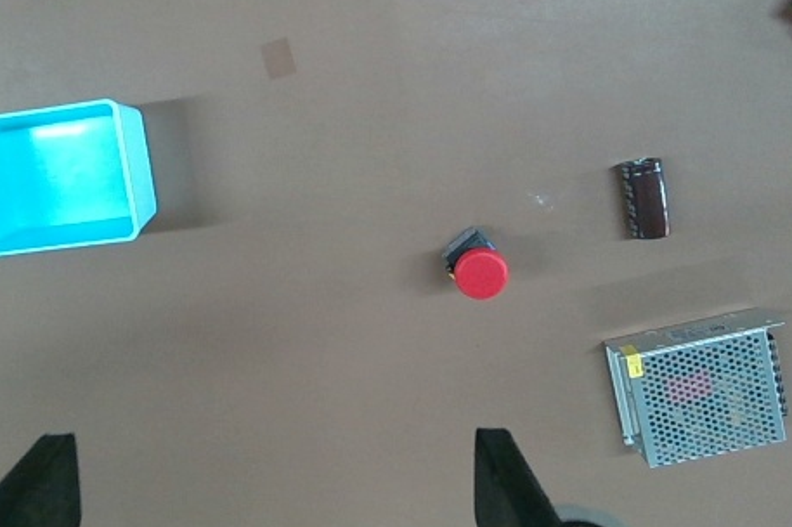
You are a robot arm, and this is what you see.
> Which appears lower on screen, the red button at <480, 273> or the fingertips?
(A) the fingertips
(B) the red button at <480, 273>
(A) the fingertips
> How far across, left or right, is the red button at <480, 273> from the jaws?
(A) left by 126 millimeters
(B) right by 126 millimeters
(B) right by 126 millimeters
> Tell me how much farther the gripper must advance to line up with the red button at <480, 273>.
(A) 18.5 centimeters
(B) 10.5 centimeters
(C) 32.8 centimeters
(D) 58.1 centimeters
(C) 32.8 centimeters
